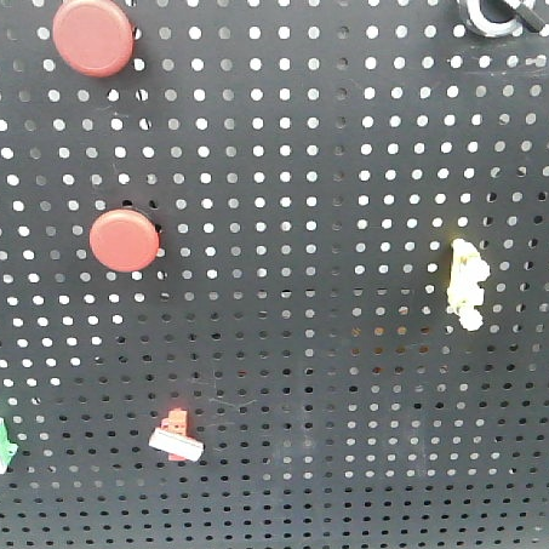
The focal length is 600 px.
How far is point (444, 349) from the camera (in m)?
0.414
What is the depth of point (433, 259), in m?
0.383
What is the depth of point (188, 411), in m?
0.426
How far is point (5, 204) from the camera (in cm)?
35.5
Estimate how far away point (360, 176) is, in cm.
35.7
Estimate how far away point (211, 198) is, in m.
0.358
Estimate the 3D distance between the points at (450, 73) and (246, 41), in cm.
11.5
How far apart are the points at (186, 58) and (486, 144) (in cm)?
18.0
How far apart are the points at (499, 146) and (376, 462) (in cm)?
24.7
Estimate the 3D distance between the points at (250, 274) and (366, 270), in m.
0.075
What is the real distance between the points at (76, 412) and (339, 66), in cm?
29.3
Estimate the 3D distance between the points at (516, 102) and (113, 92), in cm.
22.9
